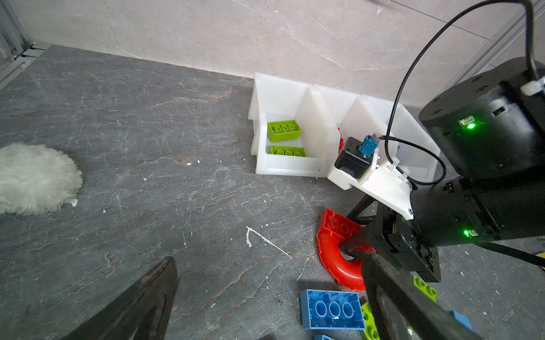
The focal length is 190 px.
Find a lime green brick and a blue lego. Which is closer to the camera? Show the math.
Lime green brick: at (282, 130), depth ≈ 36.2 cm
Blue lego: at (330, 309), depth ≈ 20.2 cm
Compare the depths: 20.2 < 36.2
Closer to the camera: blue lego
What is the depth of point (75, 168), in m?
0.219
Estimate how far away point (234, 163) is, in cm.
31.2
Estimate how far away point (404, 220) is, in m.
0.192
